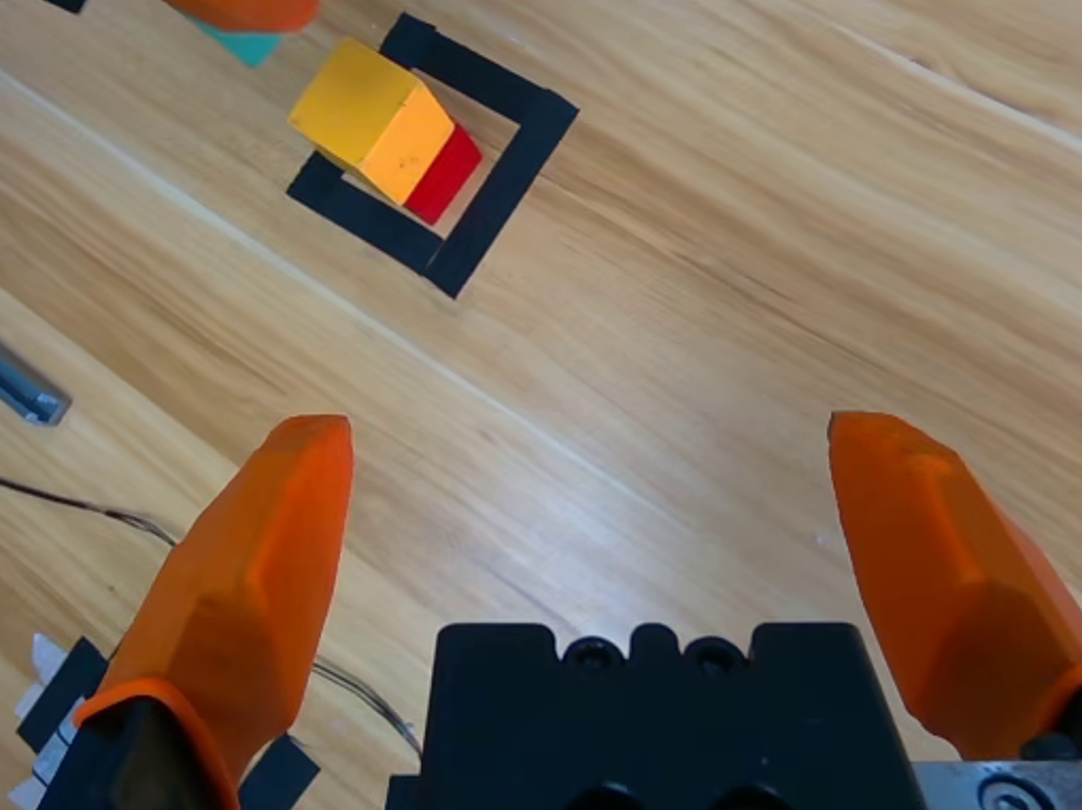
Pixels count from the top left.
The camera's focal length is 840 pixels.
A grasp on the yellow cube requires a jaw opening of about 5.3 cm.
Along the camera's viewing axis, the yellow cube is 30.7 cm out.
